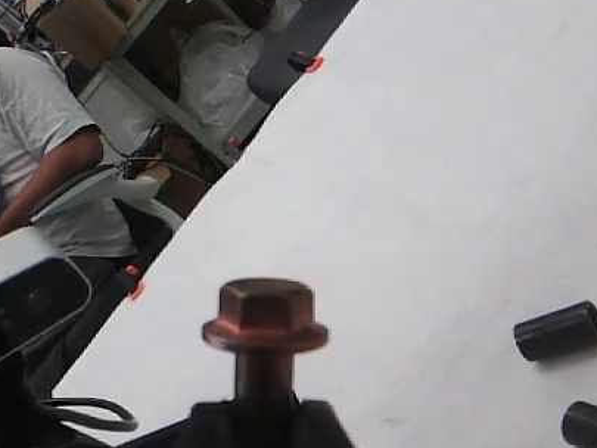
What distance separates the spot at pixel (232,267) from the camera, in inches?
Close to 23.3 inches.

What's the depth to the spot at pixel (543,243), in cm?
36.9 centimetres, roughly.

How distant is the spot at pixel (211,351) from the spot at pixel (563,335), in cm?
They're about 28.7 centimetres apart.

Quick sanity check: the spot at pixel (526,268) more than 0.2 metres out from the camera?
Yes.

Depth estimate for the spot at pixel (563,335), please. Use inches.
The camera is 12.2 inches from the spot at pixel (563,335).

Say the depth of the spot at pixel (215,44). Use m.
It's roughly 1.768 metres from the lens.

